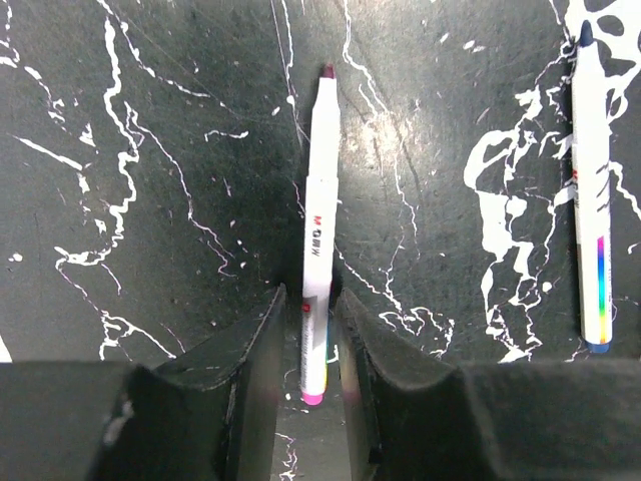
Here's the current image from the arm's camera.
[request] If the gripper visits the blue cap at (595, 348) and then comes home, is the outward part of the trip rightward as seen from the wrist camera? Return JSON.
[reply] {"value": "yes"}
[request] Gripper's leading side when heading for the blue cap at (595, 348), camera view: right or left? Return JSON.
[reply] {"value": "right"}
